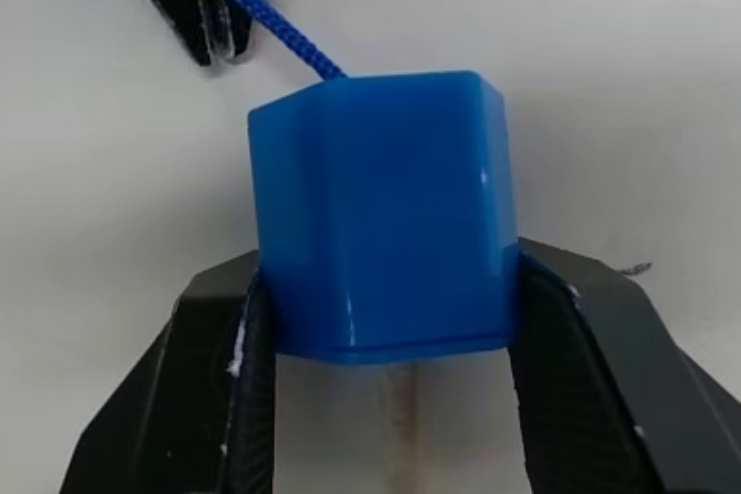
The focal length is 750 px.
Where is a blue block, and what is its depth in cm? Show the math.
Position in the image: (381, 172)
Edge pixels: (371, 77), (400, 358)
Size in pixels = √((400 − 371)² + (358 − 77)²) = 282 px
Actual size ≈ 3.1 cm
Depth = focal length × actual size / size in pixels = 750 × 3.1 / 282 = 8.2 cm
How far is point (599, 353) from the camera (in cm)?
6.7
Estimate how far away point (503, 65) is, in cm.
10.5
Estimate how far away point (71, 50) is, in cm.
10.8
